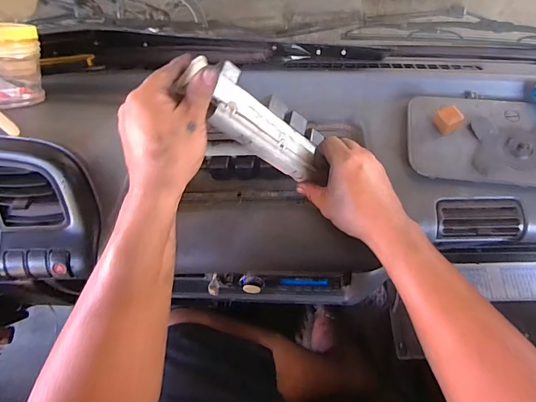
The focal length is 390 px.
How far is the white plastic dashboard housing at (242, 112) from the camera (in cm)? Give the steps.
Edges: (185, 69), (327, 178)
Physical span ≈ 21.9 cm
Span in the image = sqrt((327 - 185)^2 + (178 - 69)^2) = 179 px
Distance = focal length * physical span / span in the image = 390 * 21.9 / 179 = 47.7 cm
